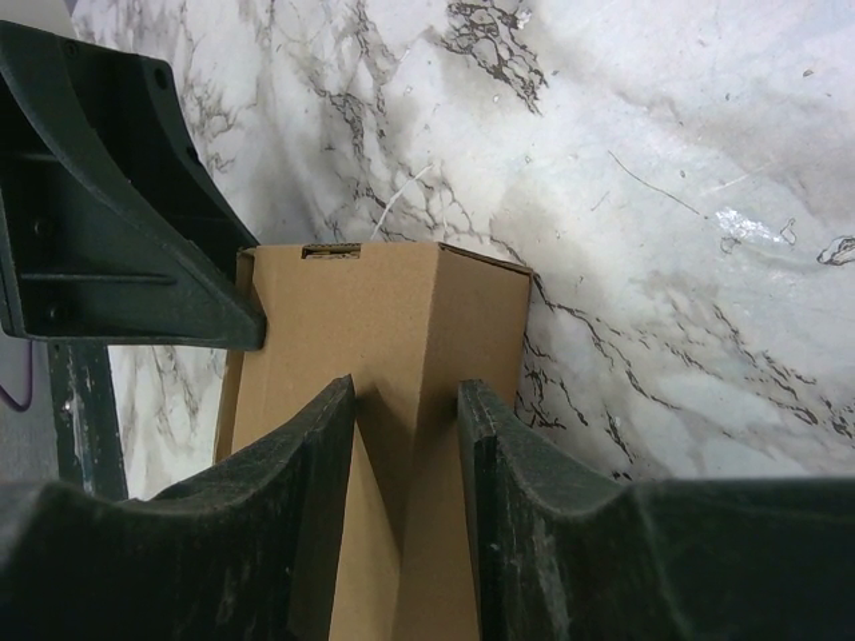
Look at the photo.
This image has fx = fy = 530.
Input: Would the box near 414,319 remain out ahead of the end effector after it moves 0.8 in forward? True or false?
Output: false
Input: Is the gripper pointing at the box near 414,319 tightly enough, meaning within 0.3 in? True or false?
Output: false
